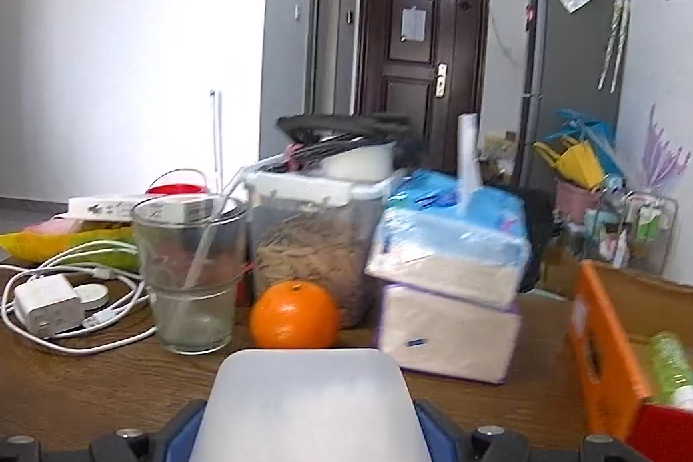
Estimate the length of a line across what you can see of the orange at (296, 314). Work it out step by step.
True size: about 6.3 cm
Edges: (251, 314), (339, 314)
Size in pixels = 339 - 251 = 88 px
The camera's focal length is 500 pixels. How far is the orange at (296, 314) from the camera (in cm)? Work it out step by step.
Distance from the camera = focal length * true size / size in pixels = 500 * 6.3 / 88 = 35.8 cm
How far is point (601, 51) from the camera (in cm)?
226.7
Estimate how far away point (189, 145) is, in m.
2.666
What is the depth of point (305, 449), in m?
0.101
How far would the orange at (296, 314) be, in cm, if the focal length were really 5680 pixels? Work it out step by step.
Distance from the camera = focal length * true size / size in pixels = 5680 * 6.3 / 88 = 406.6 cm
